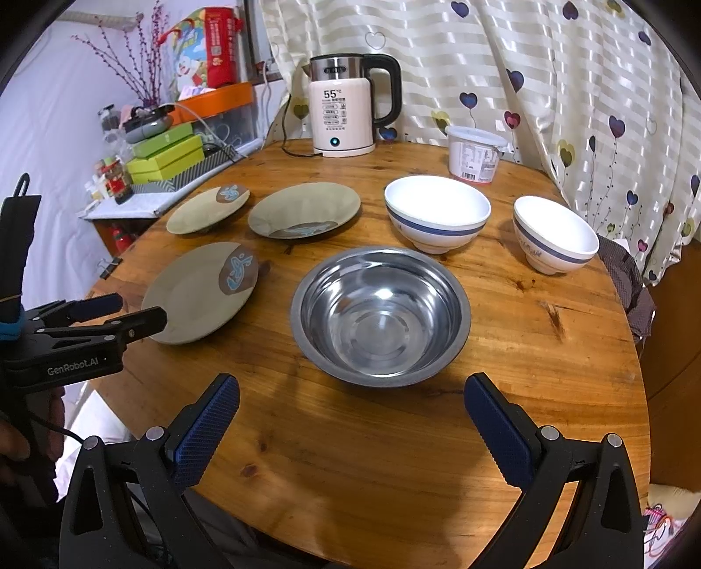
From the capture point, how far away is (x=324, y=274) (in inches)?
8.60

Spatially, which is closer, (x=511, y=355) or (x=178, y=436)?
(x=178, y=436)

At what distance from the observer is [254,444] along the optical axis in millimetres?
160

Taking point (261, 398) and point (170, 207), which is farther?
point (170, 207)

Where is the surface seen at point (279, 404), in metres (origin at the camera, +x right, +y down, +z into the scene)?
(-0.051, 0.079, 0.182)

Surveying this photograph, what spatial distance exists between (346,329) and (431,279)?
0.080m

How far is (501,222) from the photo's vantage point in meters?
0.329

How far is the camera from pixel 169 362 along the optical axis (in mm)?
207

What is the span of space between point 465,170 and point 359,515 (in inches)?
19.58

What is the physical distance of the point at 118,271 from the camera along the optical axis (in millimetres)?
319

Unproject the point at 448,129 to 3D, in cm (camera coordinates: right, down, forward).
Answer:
(17.7, -29.9, 39.0)

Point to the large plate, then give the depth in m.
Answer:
(199, 291), 0.265 m

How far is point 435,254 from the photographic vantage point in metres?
0.282

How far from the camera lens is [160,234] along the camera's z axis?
374 mm

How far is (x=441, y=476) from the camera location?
13.8 centimetres

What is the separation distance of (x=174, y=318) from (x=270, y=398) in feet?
0.481

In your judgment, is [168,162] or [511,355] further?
[168,162]

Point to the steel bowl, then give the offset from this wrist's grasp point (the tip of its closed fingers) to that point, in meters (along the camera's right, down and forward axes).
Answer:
(380, 315), offset (0.025, -0.021, 0.097)
